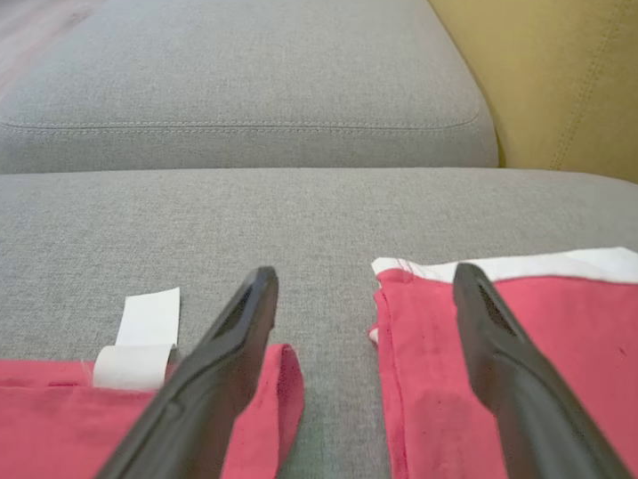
depth to the surface at (x=520, y=207) ... 0.29 meters.
depth to the surface at (x=157, y=361) ... 0.18 meters.
depth to the surface at (x=471, y=288) ... 0.10 meters.
depth to the surface at (x=29, y=164) ... 0.45 meters.
depth to the surface at (x=71, y=80) ... 0.48 meters.
depth to the surface at (x=84, y=90) ... 0.46 meters.
camera depth of the surface at (x=57, y=402) ... 0.17 meters.
spatial distance the surface at (x=84, y=90) to the surface at (x=520, y=207) ... 0.43 meters.
